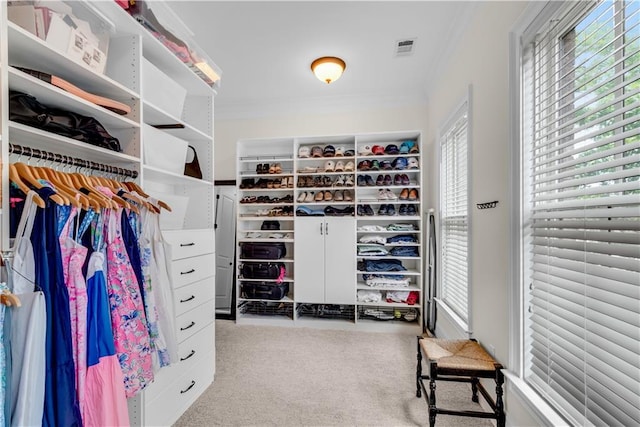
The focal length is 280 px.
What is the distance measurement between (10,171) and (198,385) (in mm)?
1699

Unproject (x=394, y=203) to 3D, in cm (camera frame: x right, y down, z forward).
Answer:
(87, -12, 328)

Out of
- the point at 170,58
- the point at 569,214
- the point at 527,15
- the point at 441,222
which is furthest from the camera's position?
the point at 441,222

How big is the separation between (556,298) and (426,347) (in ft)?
2.61

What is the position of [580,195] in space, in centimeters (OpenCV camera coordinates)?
(101, -7, 109)

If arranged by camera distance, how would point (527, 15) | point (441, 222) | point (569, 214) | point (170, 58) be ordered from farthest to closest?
point (441, 222) > point (170, 58) > point (527, 15) > point (569, 214)

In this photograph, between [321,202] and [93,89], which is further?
[321,202]

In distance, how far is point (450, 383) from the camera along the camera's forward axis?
215 cm

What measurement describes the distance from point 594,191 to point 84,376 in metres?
1.98

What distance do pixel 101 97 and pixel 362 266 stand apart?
280 cm

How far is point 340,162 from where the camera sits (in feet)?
11.4

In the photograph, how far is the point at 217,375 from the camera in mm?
2260

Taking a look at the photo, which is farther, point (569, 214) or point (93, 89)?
point (93, 89)

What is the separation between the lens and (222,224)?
3820 mm

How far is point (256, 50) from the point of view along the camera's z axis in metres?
2.55

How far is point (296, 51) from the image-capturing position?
2.55 meters

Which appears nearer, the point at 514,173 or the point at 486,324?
the point at 514,173

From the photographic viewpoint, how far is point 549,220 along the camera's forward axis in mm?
1300

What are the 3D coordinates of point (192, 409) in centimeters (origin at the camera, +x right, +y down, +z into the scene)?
(-84, 129, 186)

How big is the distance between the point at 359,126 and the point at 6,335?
341 cm

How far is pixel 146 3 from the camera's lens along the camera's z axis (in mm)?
1577

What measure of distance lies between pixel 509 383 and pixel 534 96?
147 cm

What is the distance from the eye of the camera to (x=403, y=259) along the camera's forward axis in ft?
11.0
